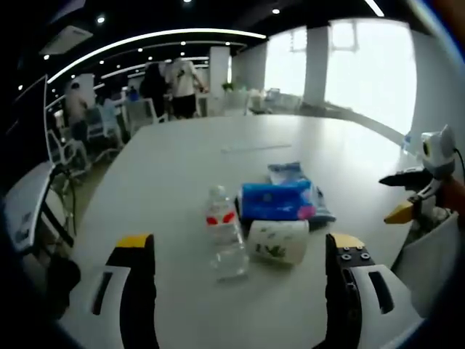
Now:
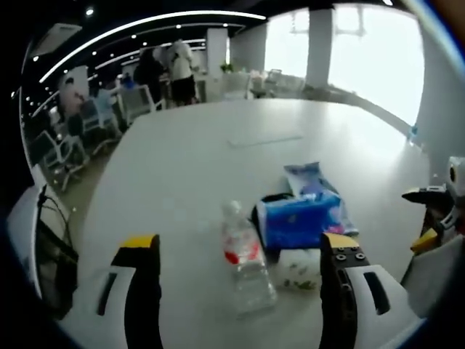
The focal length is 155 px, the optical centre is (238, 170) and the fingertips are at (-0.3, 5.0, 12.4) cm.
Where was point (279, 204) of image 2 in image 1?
[255, 185]
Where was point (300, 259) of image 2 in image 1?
[269, 225]
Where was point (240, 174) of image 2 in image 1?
[229, 172]
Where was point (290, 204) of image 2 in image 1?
[266, 185]
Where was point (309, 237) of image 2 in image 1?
[282, 213]
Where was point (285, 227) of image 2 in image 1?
[260, 203]
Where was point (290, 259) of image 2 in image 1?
[261, 225]
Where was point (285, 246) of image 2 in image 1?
[259, 218]
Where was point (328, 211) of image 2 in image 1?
[300, 193]
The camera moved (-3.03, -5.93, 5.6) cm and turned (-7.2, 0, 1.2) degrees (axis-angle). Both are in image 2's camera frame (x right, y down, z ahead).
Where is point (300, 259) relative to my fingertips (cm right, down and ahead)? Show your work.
Same point in image 1: (269, 225)
Lens distortion: too large to triangulate
Depth ≈ 15.7 cm
Right of the camera ≈ 7.7 cm
Down from the camera ≈ 11.0 cm
Offset = (right, down, depth) - fingertips = (7.7, 11.0, 15.7) - (-0.3, 5.0, 12.4) = (8.0, 6.0, 3.3) cm
Between the fingers? no
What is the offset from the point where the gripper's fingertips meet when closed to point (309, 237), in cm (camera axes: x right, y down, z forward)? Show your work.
Same point in image 1: (282, 213)
Lens distortion: too large to triangulate
Depth ≈ 19.5 cm
Right of the camera ≈ 10.6 cm
Down from the camera ≈ 9.9 cm
Offset = (right, down, depth) - fingertips = (10.6, 9.9, 19.5) - (-0.3, 5.0, 12.4) = (10.9, 4.9, 7.1) cm
Between the fingers? no
